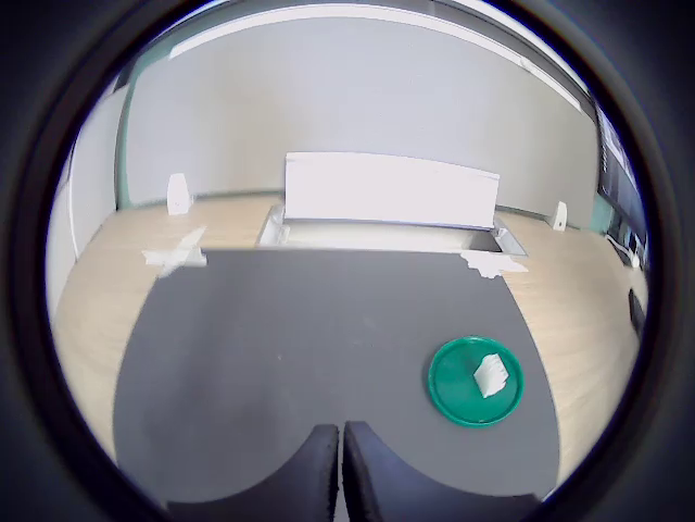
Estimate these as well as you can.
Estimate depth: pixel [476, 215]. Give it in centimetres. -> approximately 43.3 centimetres
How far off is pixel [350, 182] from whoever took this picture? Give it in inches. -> approximately 16.0 inches
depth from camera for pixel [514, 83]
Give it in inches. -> approximately 11.8 inches
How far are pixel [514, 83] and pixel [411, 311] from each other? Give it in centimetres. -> approximately 40.3 centimetres
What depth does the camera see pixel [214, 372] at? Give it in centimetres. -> approximately 20.0 centimetres
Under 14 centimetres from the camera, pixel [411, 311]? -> no
